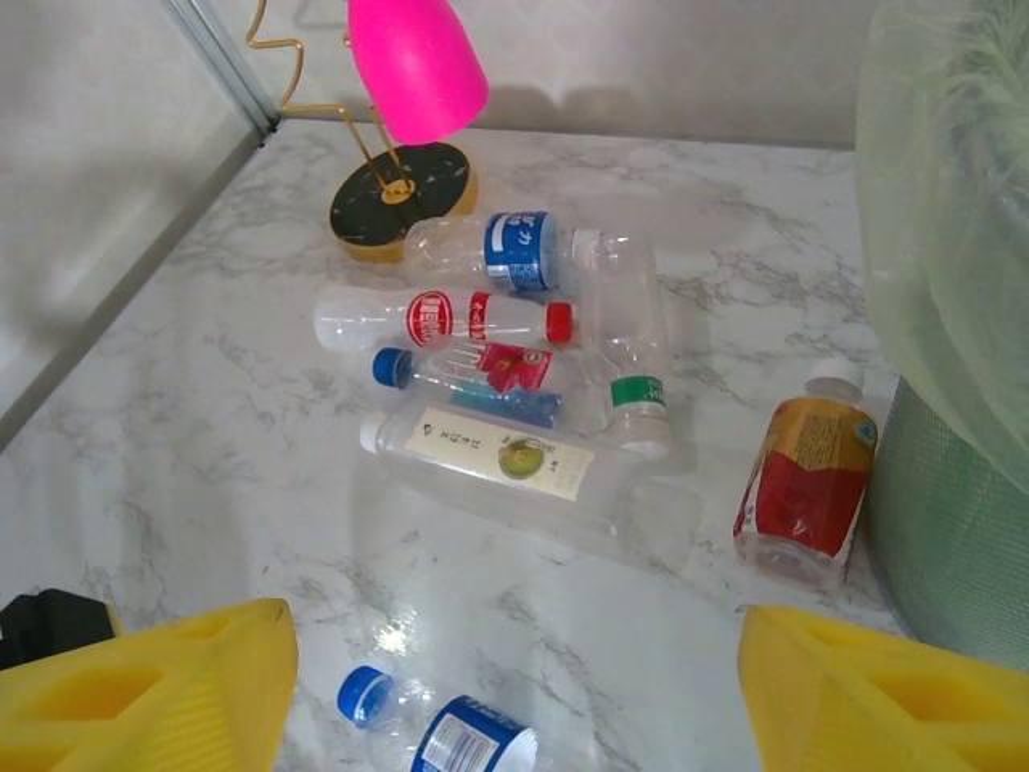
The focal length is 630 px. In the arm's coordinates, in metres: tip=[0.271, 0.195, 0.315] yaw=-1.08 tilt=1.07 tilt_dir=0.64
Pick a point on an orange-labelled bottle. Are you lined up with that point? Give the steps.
Orange-labelled bottle: pixel (804, 483)
Spot straight below the gripper: below the image
Error right in the image ~ 0.092 m
Error up in the image ~ 0.129 m
Image right, in the arm's axes = (cos(yaw), sin(yaw)) = (cos(-1.08), sin(-1.08)) = (0.471, -0.882)
Image up, in the arm's axes = (-sin(yaw), cos(yaw)) = (0.882, 0.471)
Move = error right * image right + error up * image up = 0.092 * (0.471, -0.882) + 0.129 * (0.882, 0.471) = (0.157, -0.020) m
Goal = tip + move = (0.271, 0.195) + (0.157, -0.020) = (0.428, 0.175) m
Distance to move = sqrt(0.157**2 + (-0.020)**2) = 0.158 m
Lined up (within 0.02 m)? 0.158 >= 0.02, so no
